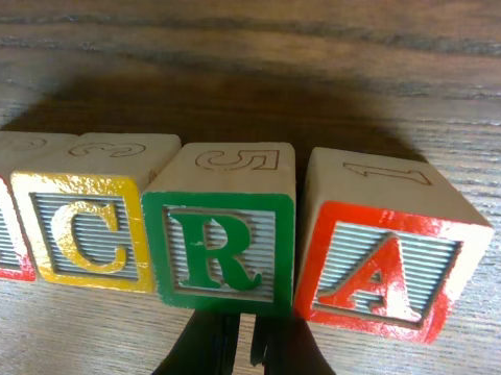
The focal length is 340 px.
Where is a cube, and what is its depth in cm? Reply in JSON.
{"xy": [399, 234], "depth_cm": 6.2}
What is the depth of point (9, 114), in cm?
10.0
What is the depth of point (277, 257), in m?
0.067
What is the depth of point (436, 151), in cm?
8.3
